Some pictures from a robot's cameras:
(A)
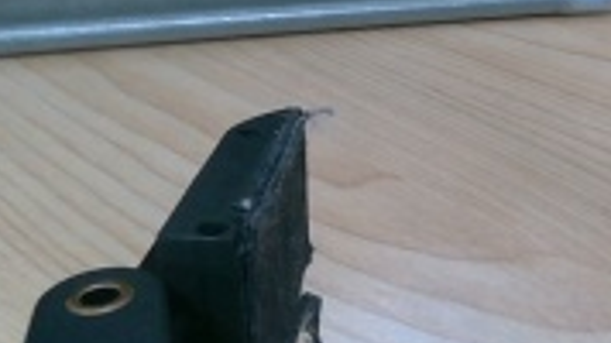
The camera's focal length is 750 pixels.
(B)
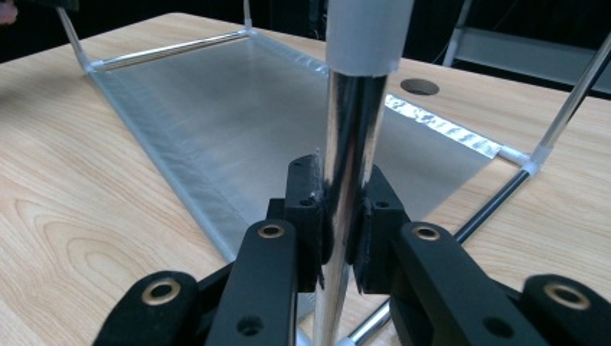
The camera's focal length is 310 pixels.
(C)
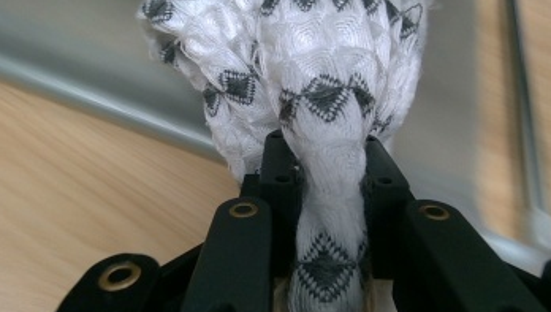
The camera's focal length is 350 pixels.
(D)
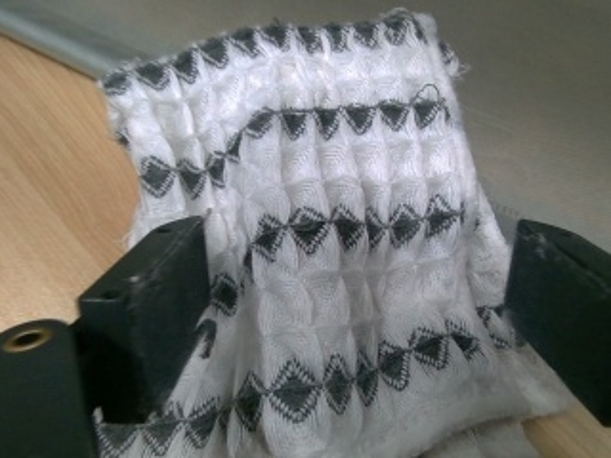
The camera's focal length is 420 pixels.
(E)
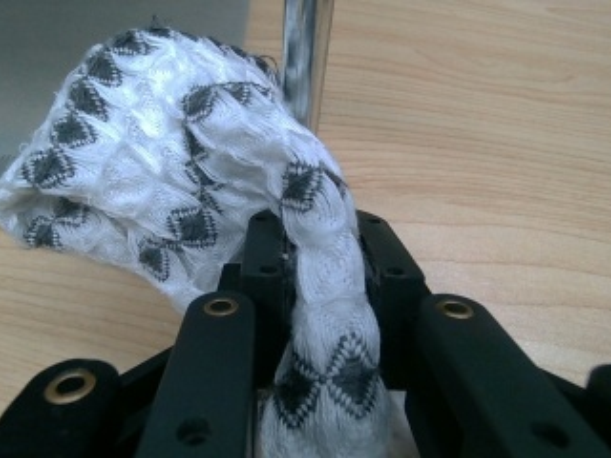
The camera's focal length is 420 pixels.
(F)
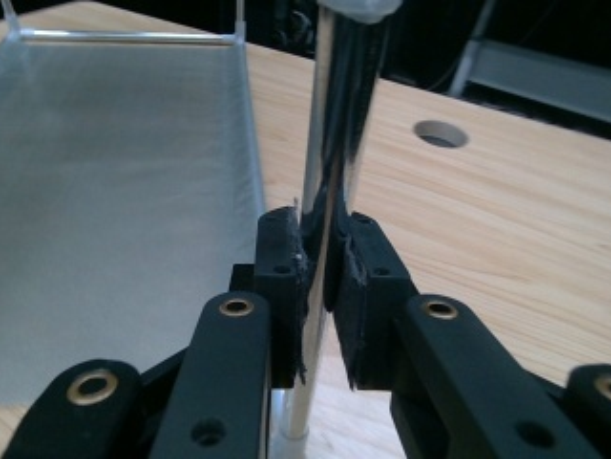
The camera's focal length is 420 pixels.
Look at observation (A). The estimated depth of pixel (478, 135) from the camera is 23.9 centimeters.
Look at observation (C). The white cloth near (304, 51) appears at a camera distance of 8.9 centimeters.
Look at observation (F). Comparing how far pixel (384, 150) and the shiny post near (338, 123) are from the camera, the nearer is the shiny post near (338, 123).
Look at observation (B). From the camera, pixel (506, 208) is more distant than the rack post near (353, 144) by 18.1 centimeters.
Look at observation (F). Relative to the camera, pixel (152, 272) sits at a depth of 23.3 centimeters.
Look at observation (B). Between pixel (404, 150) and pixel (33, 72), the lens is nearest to pixel (404, 150).
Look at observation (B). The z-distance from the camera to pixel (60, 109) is 36.1 centimeters.
